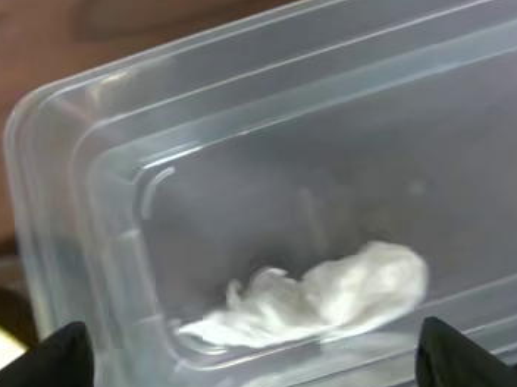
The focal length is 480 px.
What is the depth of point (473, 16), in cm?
25.5
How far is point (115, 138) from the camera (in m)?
0.265
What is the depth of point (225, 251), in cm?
24.6
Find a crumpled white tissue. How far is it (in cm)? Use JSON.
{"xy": [316, 293], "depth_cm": 22.3}
